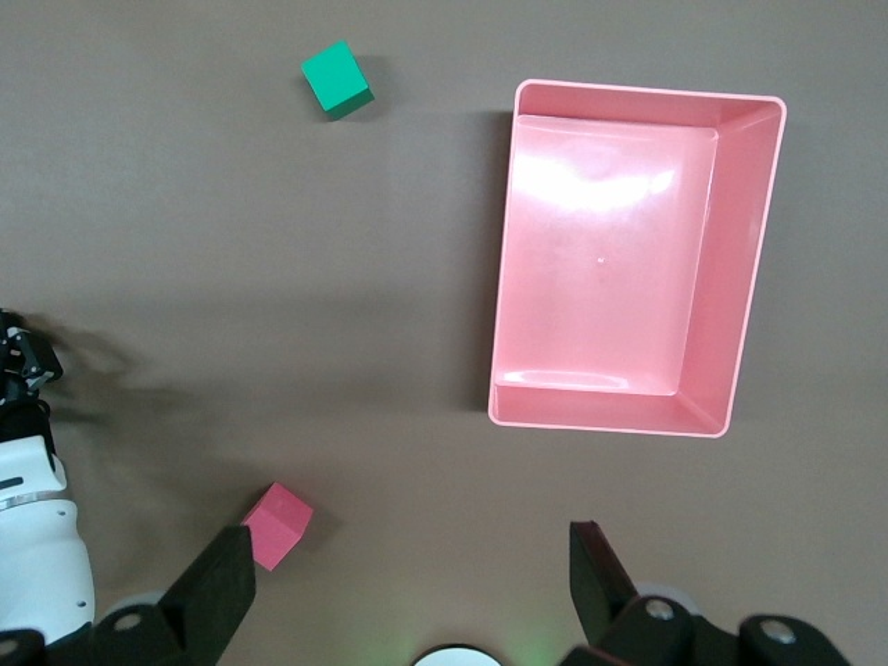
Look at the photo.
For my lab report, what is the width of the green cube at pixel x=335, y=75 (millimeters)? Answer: Somewhere near 48 millimeters.
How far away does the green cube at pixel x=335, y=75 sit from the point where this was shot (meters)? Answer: Estimated at 0.508 meters.
